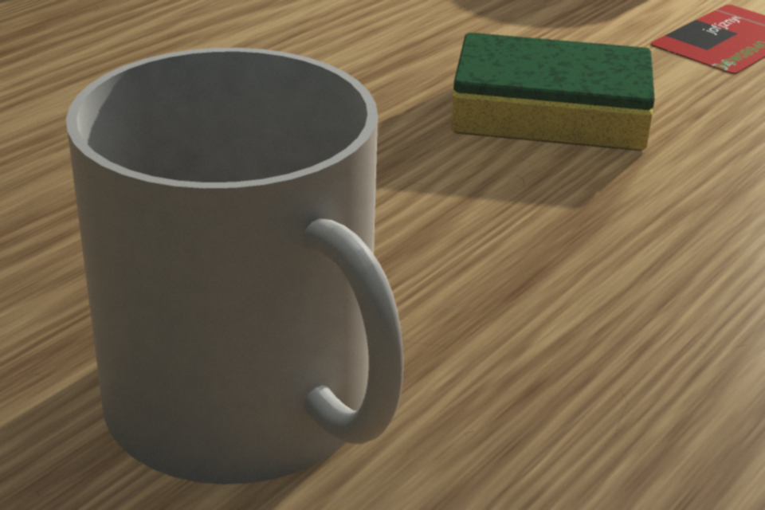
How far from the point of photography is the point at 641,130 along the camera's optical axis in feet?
1.879

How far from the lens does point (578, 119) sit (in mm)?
574

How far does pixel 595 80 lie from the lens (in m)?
0.579

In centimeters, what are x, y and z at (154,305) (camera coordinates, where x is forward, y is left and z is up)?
(35.4, 6.6, -1.5)

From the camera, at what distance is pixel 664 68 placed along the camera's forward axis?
0.660m

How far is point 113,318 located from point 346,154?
0.087m

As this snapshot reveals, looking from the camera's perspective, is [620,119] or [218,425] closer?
[218,425]

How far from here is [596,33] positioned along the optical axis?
69.7 centimetres

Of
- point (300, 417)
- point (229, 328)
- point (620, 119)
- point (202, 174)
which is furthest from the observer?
point (620, 119)

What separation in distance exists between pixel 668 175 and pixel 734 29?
7.30 inches

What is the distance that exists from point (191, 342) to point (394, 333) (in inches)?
2.48

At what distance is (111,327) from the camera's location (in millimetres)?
371

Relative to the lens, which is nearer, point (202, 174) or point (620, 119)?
point (202, 174)

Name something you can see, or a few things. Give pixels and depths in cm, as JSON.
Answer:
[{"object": "sponge", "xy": [554, 91], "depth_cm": 56.9}, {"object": "mug", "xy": [234, 264], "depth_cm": 34.3}]

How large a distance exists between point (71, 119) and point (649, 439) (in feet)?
0.698

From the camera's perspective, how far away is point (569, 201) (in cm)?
54.0

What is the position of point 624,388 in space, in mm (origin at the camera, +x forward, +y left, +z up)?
(433, -85, -47)

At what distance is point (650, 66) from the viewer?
59.4 cm
